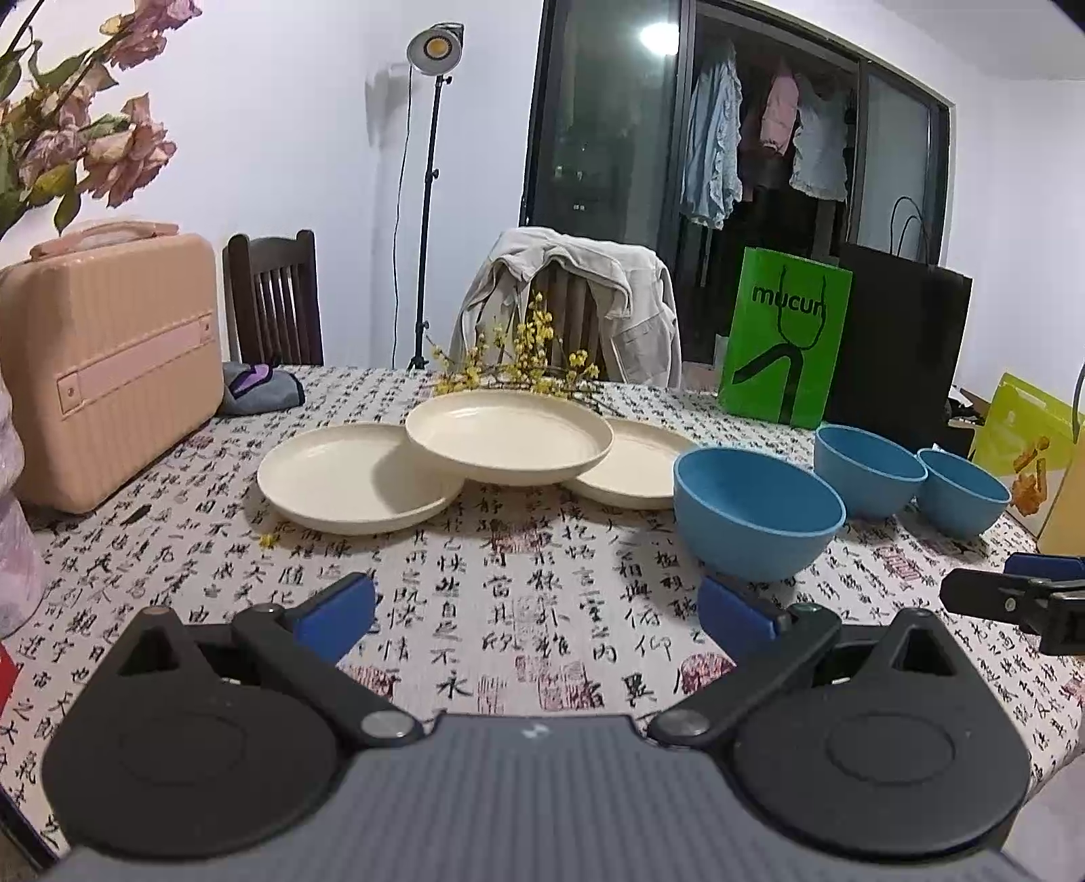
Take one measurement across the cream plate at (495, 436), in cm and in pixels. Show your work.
Actual size ≈ 19.9 cm
Edges: (406, 429), (610, 446)
Apparent size = √((610 - 406)² + (446 - 429)²) = 205 px
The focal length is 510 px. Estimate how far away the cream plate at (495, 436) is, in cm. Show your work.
Distance from the camera = focal length · actual size / apparent size = 510 · 19.9 / 205 = 49.5 cm
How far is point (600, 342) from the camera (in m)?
1.464
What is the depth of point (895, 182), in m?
2.025
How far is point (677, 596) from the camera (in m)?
0.368
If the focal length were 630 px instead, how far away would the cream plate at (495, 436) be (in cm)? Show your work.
Distance from the camera = focal length · actual size / apparent size = 630 · 19.9 / 205 = 61.2 cm
